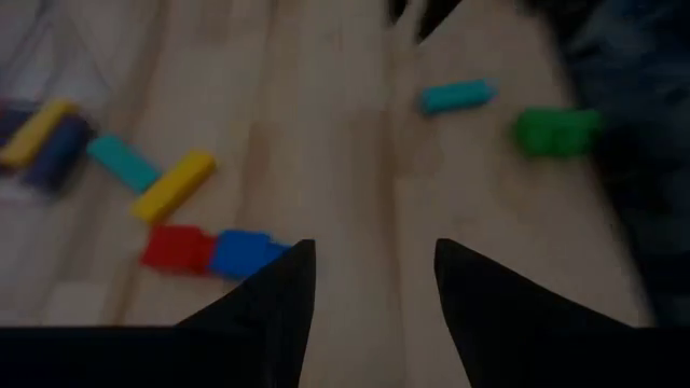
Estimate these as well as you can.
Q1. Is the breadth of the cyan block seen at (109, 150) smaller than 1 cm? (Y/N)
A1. N

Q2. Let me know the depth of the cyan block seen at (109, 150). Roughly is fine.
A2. Approx. 31 cm

